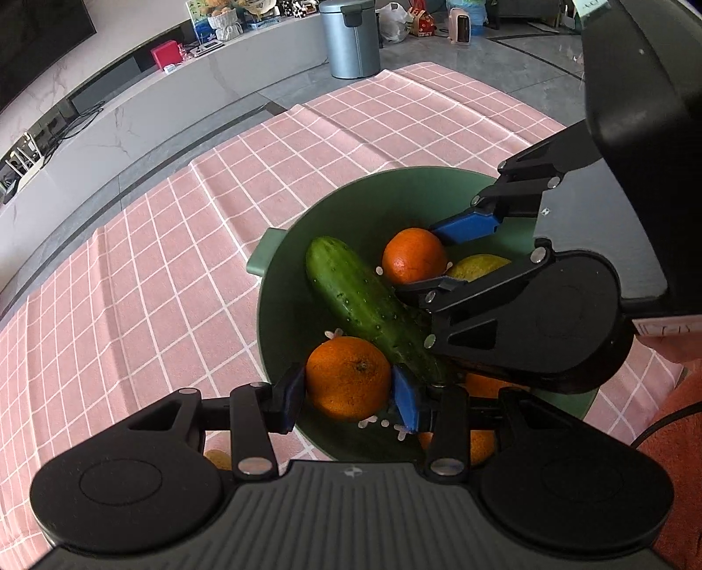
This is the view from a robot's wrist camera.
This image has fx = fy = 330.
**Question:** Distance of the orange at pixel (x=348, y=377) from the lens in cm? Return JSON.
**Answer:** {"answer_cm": 13.5}

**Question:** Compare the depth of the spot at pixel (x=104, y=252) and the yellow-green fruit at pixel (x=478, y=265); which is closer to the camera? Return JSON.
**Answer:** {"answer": "yellow-green fruit at pixel (x=478, y=265)"}

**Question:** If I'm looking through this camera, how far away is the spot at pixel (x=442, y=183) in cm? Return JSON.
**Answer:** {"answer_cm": 21.3}

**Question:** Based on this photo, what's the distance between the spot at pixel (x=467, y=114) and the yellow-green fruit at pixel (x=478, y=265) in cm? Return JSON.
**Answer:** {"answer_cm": 29.9}

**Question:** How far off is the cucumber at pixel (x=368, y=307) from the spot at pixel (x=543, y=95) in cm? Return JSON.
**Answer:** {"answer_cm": 157.1}

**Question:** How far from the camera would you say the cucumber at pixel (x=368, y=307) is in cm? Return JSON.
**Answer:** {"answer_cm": 18.0}

